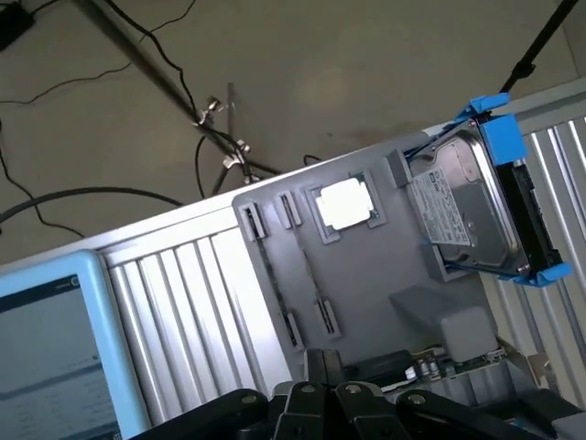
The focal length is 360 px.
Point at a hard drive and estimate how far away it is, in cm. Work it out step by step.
Position in the image: (456, 192)
Opposite edges: (437, 139), (484, 269)
Apparent span = sqrt((484 - 437)**2 + (269 - 139)**2) = 138 px
True span ~ 9.9 cm
Depth = focal length * true span / apparent span = 360 * 9.9 / 138 = 25.8 cm
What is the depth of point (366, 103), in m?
1.211
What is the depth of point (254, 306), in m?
0.364
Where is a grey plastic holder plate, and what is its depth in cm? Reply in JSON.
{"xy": [373, 261], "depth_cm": 35.5}
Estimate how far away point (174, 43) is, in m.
1.234
